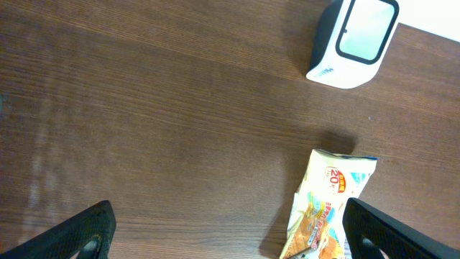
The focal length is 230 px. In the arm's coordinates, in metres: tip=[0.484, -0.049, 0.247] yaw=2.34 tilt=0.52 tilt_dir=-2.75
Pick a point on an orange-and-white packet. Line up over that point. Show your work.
Orange-and-white packet: pixel (338, 175)
Where the gripper would land: (193, 156)
Offset right in the picture ≈ 0.217 m
Offset up in the picture ≈ -0.029 m
Picture right, in the arm's axes = (cos(yaw), sin(yaw)) = (cos(2.34), sin(2.34)) = (-0.696, 0.718)
Picture up, in the arm's axes = (-sin(yaw), cos(yaw)) = (-0.718, -0.696)
Move = offset right × picture right + offset up × picture up = 0.217 × (-0.696, 0.718) + (-0.029) × (-0.718, -0.696) = (-0.130, 0.176) m
New position = tip + move = (0.484, -0.049) + (-0.130, 0.176) = (0.354, 0.127) m
Distance to move = √((-0.130)² + 0.176²) = 0.219 m
Already lined up (within 0.02 m)? 0.219 ≥ 0.02, so no
